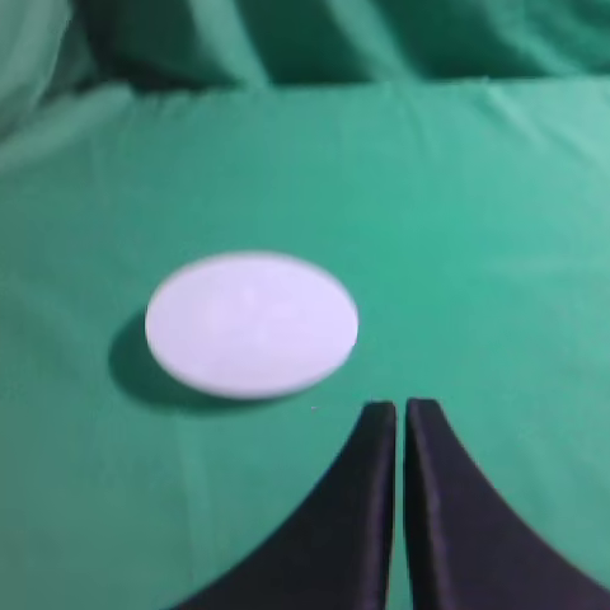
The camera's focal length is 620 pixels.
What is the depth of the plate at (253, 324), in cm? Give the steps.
True span ≈ 11.8 cm
Opposite edges: (145, 325), (357, 325)
Apparent span = 357 - 145 = 212 px
Depth = focal length · true span / apparent span = 620 · 11.8 / 212 = 34.5 cm
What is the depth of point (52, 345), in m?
0.352
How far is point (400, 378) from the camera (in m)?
0.339
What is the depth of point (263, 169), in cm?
53.5
